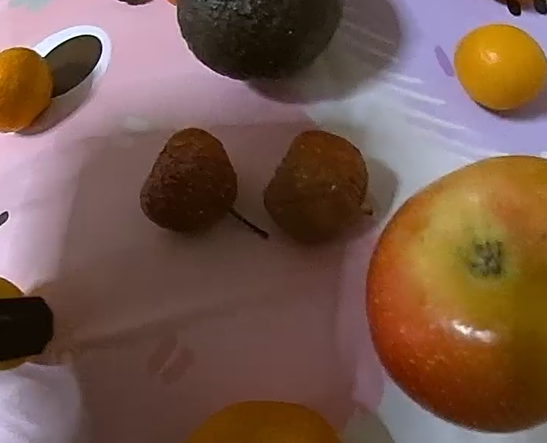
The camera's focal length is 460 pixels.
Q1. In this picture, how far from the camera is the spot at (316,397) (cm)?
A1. About 12.9 cm.

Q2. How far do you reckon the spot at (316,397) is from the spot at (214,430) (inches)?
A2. About 1.5 in.

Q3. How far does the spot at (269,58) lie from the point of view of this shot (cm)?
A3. About 14.5 cm.

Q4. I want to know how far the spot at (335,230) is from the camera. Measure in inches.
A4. About 5.4 in.

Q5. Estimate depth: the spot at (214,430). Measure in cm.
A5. About 10.3 cm.

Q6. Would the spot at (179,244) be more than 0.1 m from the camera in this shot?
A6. Yes.

